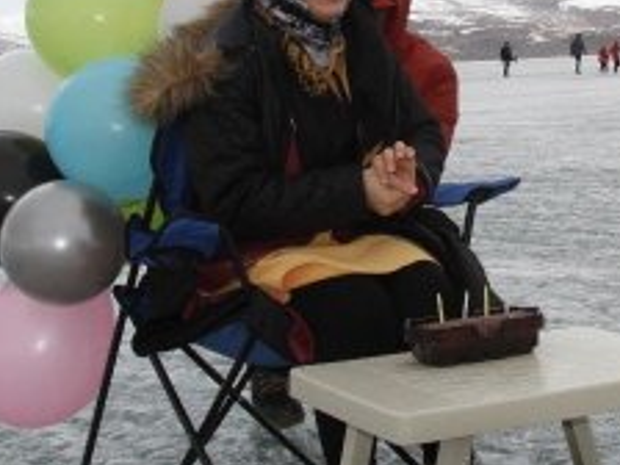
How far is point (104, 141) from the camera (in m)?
3.508
